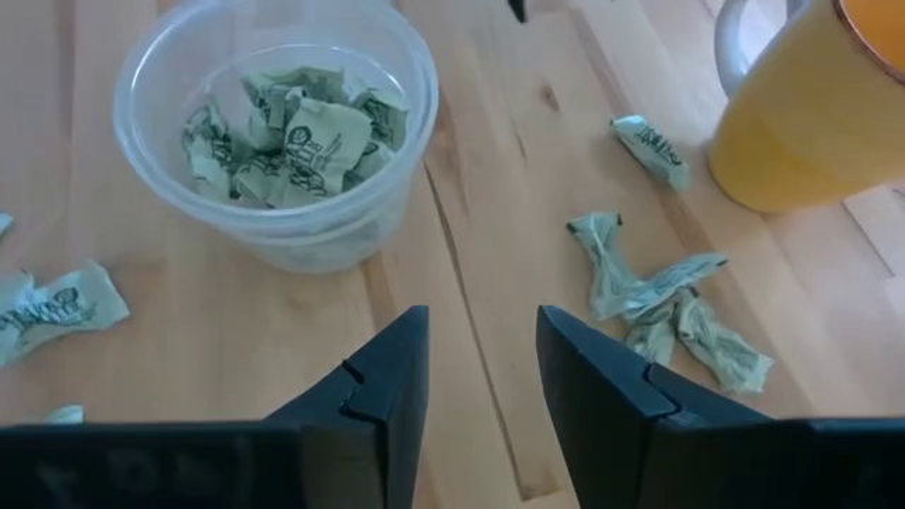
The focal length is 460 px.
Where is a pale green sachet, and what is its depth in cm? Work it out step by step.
Pixel: (642, 140)
Edge pixels: (621, 119), (689, 187)
Apparent span = √((689 - 621)² + (187 - 119)²) = 96 px
Real span ≈ 5.3 cm
Depth = focal length × real span / apparent span = 460 × 5.3 / 96 = 25.4 cm
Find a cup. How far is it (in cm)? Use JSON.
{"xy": [218, 40], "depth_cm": 17.6}
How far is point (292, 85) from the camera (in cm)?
18.1
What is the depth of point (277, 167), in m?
0.183
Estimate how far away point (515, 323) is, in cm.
21.9
